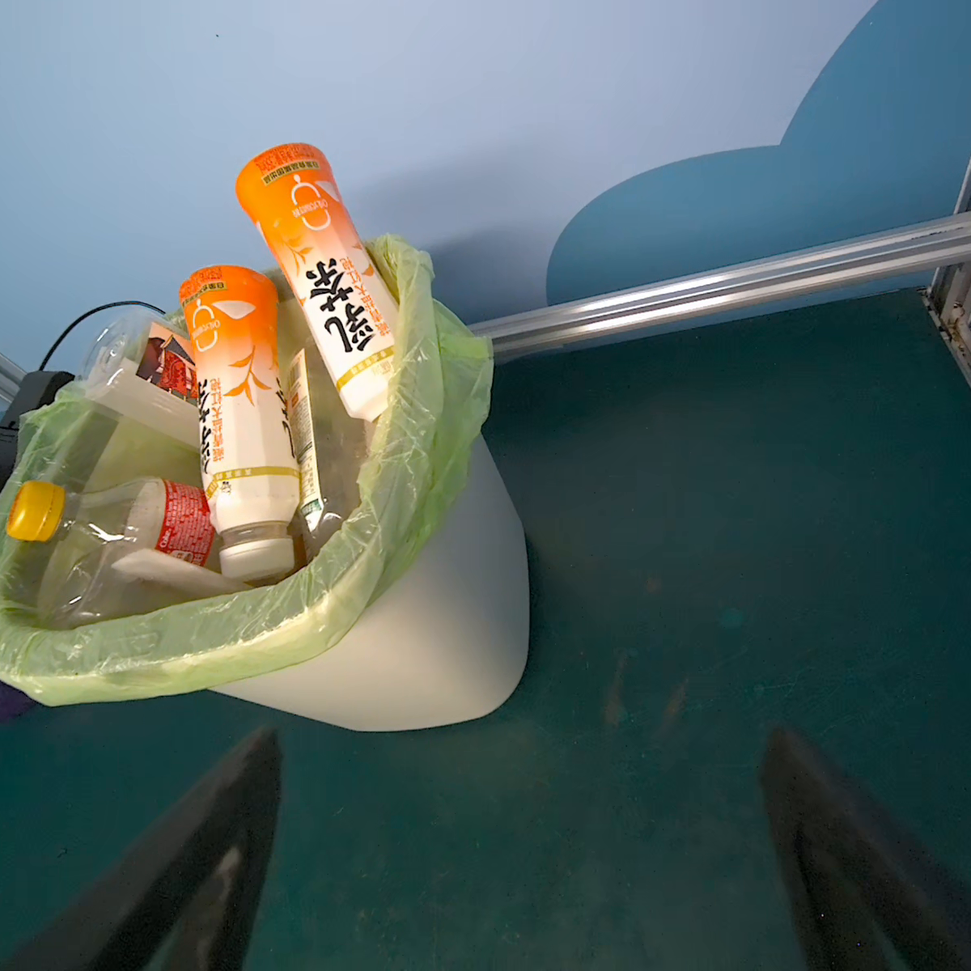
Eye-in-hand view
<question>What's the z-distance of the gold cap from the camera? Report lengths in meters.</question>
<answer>0.297</answer>
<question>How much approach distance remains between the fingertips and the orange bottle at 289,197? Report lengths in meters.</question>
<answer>0.284</answer>
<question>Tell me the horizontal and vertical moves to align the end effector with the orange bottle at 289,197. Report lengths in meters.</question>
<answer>0.125 left, 0.066 up</answer>
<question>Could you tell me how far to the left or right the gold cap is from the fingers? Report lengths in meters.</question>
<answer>0.254 left</answer>
